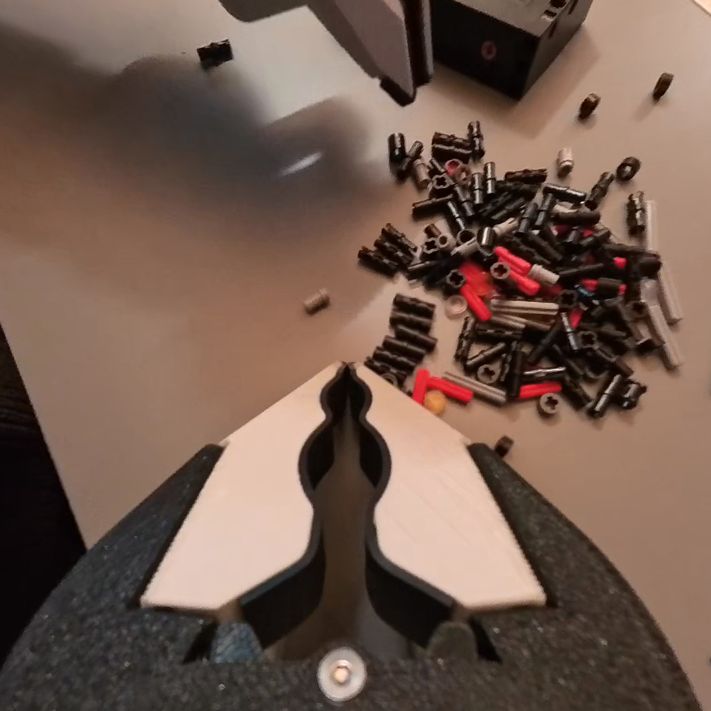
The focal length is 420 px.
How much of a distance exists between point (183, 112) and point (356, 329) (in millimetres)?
136

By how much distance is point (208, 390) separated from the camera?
156mm

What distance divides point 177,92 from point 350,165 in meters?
0.09

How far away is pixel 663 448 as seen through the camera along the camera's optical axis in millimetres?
139

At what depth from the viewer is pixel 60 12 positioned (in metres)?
0.24

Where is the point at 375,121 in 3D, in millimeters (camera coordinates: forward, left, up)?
(201, -9, 100)

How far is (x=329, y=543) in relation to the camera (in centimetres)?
13.3

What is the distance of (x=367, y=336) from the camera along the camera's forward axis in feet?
0.53

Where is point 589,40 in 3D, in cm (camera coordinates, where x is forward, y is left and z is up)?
(21.2, -10.6, 13.9)

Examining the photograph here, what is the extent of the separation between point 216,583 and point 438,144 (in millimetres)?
185

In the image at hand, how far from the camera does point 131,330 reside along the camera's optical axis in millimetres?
167

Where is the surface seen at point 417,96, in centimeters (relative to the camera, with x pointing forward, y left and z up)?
(20.5, -2.8, 11.3)

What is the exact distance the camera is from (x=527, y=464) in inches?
5.49

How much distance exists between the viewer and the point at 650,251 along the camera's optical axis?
16.5 centimetres

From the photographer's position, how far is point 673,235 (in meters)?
0.17

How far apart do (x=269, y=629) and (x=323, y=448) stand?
0.04 meters
